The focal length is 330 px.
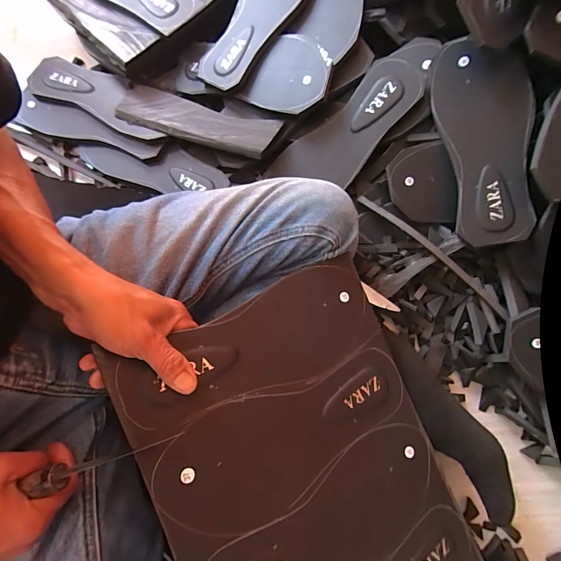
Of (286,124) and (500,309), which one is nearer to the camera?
(500,309)

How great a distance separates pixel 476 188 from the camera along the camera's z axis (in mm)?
398

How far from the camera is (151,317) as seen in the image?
255 millimetres

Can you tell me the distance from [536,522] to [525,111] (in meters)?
0.486

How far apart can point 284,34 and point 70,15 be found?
1.134ft

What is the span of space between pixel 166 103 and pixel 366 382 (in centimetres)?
47.8

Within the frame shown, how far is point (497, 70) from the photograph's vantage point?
38.5 centimetres

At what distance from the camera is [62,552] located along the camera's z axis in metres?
0.265

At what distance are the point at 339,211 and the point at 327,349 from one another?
141 millimetres

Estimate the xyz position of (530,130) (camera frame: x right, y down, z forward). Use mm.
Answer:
(292, -175, 384)

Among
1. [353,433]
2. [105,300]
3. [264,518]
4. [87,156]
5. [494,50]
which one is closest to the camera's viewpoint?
[105,300]

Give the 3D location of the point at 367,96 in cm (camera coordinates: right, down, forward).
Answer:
(11.3, -23.8, 42.5)

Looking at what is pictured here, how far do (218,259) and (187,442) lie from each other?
0.172 meters

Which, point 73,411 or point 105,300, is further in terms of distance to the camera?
point 73,411

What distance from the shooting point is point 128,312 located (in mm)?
243

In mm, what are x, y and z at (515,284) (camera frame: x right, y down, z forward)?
(294, 5, 412)

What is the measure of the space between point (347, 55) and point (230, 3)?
196mm

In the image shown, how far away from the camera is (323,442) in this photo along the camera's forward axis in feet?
0.994

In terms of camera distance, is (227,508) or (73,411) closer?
(227,508)

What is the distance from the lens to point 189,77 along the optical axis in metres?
0.503

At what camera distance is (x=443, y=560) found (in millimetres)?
319

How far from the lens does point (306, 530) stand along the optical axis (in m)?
0.281

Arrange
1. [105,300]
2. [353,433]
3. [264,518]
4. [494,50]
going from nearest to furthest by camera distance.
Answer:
1. [105,300]
2. [264,518]
3. [353,433]
4. [494,50]
